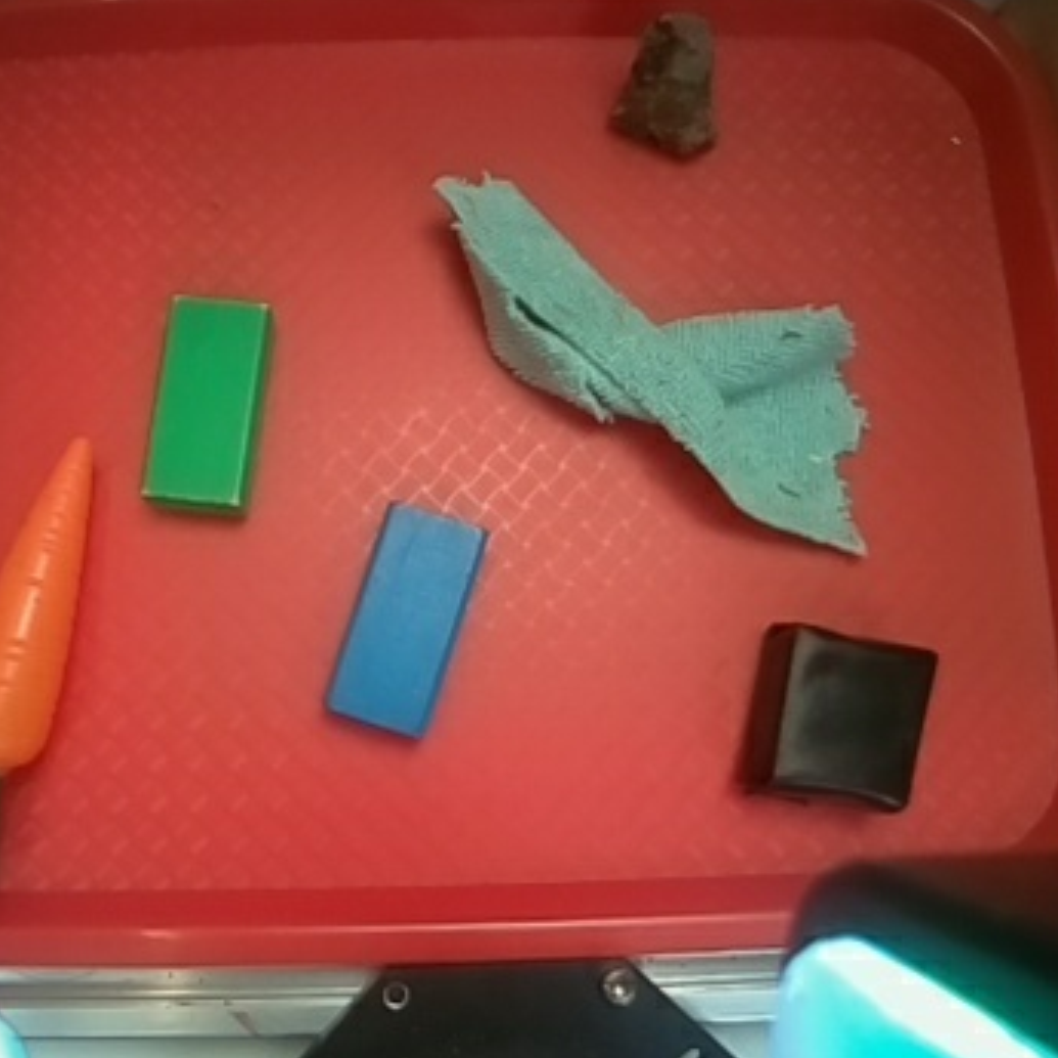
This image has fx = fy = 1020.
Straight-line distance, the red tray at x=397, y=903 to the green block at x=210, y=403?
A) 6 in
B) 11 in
A

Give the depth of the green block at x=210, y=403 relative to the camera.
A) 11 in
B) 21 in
A

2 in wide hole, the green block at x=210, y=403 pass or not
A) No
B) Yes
B

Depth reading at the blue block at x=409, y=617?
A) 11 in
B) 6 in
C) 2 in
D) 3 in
A

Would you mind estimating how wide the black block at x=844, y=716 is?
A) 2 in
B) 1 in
A

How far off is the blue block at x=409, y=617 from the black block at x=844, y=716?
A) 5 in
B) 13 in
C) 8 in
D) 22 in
A

